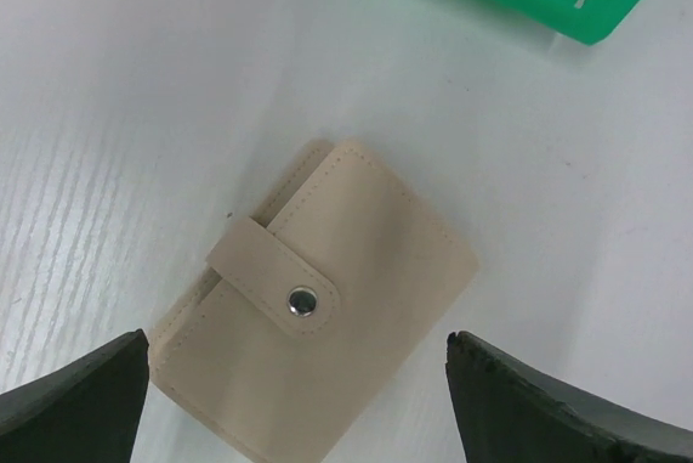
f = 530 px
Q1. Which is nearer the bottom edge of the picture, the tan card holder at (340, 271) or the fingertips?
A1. The fingertips are closer to the bottom edge than the tan card holder at (340, 271).

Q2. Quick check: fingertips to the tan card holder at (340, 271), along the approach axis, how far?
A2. Along where the gripper points, the separation between its tips and the tan card holder at (340, 271) is 3.4cm.

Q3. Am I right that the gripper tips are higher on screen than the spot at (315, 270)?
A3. No.

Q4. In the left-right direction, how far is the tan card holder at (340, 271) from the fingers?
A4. Taken left-right from the claw, the tan card holder at (340, 271) is located 1.5cm right.

